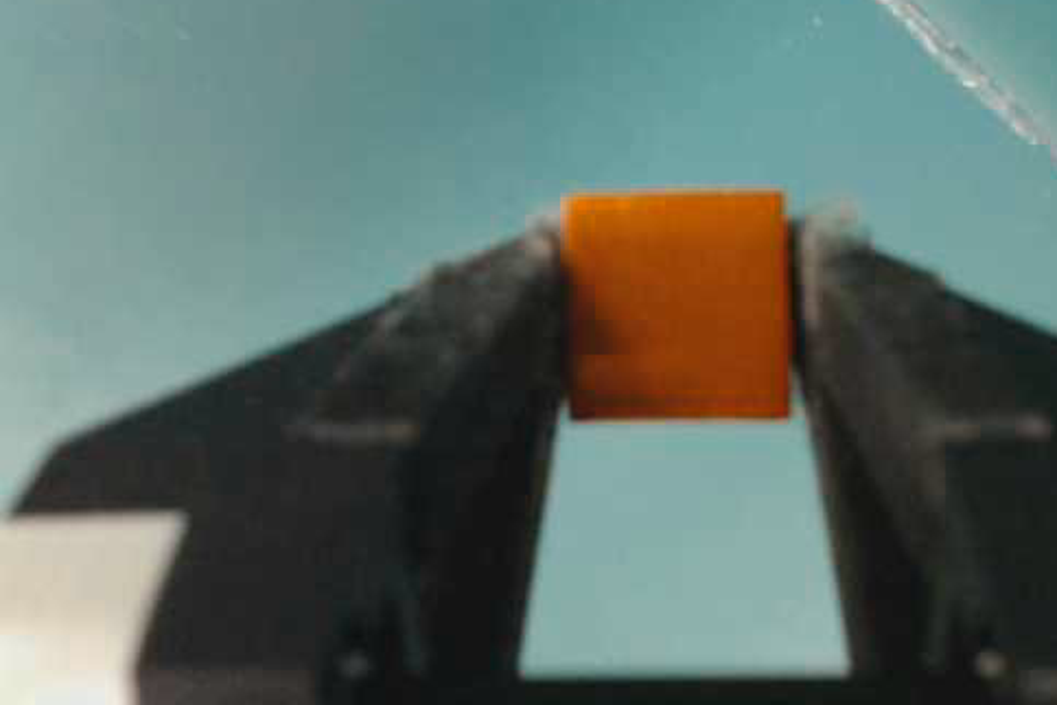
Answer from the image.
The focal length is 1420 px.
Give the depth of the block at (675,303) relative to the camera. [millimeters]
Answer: The camera is 141 mm from the block at (675,303).
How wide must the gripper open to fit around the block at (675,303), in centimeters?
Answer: About 2.2 cm.
